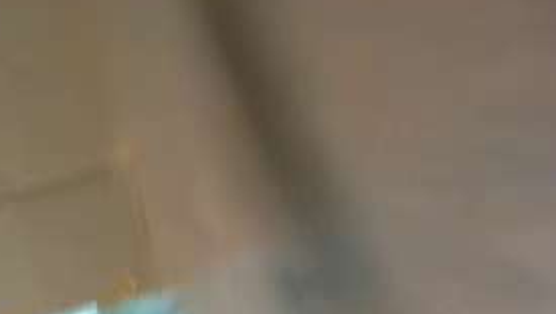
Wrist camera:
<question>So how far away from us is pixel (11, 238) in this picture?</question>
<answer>around 85.6 centimeters</answer>
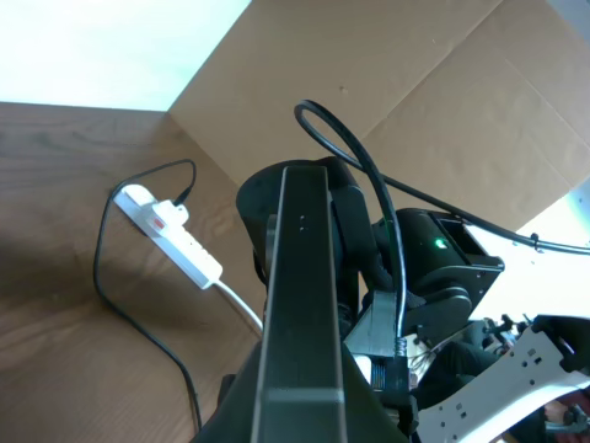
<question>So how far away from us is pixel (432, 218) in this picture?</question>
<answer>around 29.8 centimeters</answer>
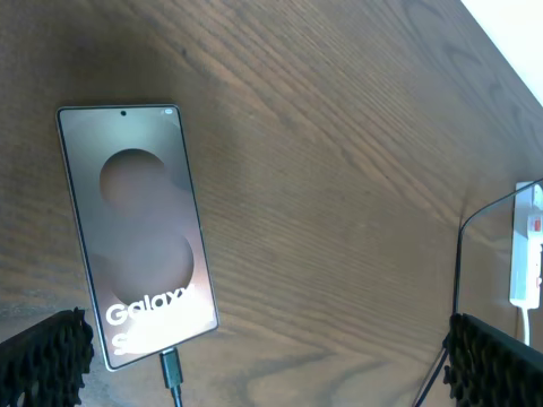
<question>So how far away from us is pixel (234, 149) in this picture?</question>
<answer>around 29.6 centimeters</answer>
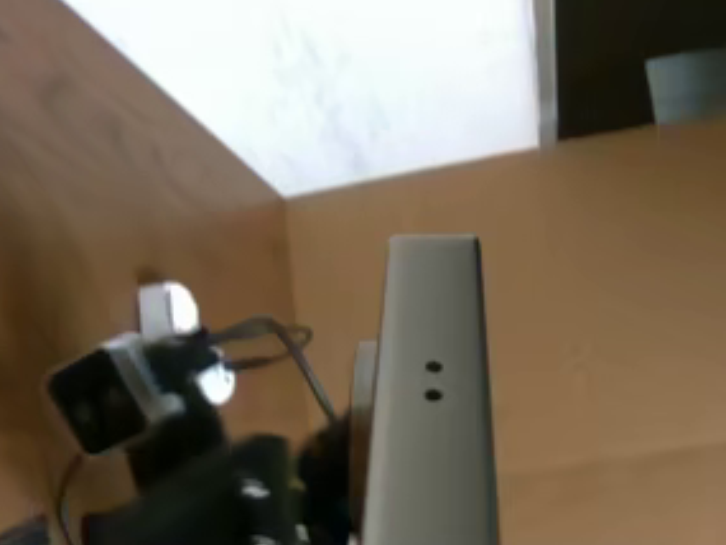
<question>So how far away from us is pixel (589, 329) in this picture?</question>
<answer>around 102.2 centimeters</answer>
